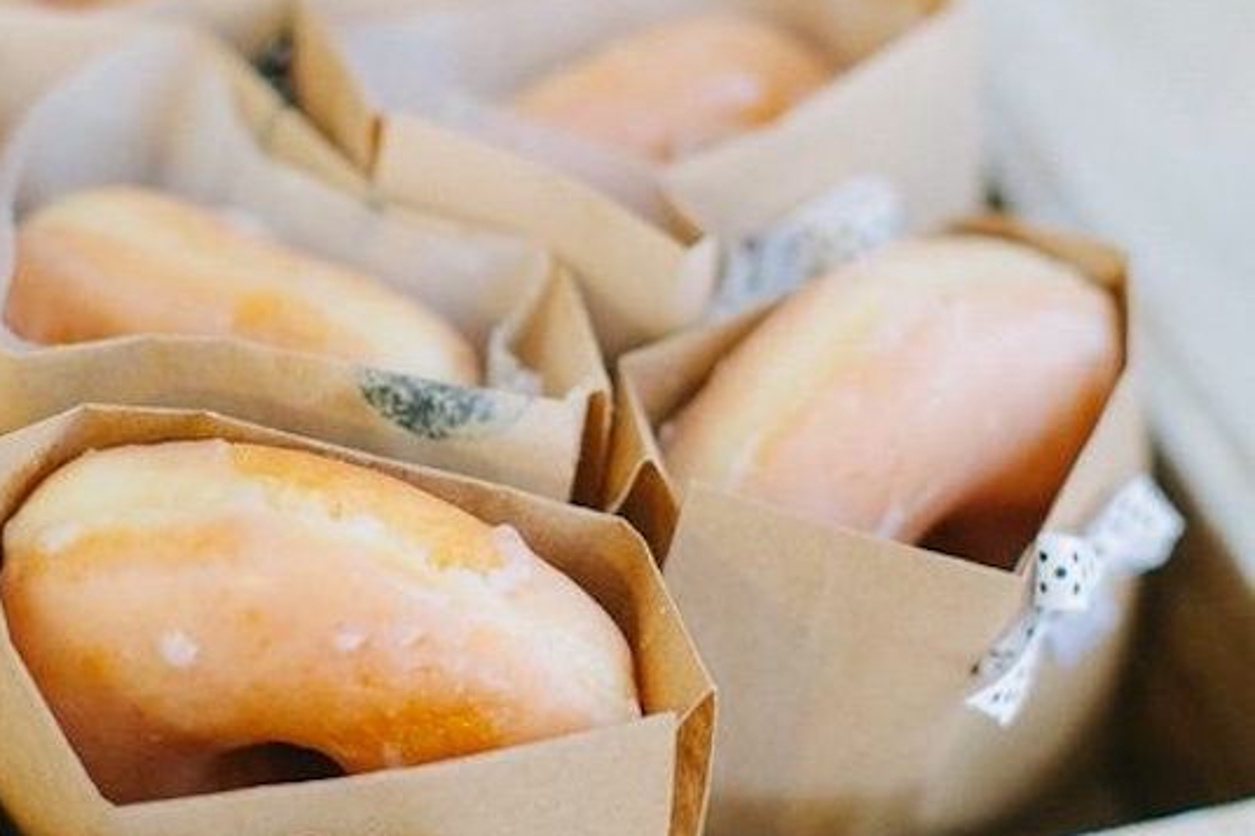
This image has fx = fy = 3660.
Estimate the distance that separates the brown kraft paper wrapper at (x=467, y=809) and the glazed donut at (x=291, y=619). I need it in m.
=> 0.036 m
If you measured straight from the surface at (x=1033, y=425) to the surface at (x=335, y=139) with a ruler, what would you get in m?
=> 0.130 m
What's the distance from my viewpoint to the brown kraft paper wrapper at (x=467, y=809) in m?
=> 0.495 m
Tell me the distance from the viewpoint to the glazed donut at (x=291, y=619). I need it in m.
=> 0.505 m
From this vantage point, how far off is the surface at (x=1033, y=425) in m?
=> 0.580 m
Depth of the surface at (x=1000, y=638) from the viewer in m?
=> 0.549 m
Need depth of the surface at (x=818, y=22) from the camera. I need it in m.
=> 0.678 m
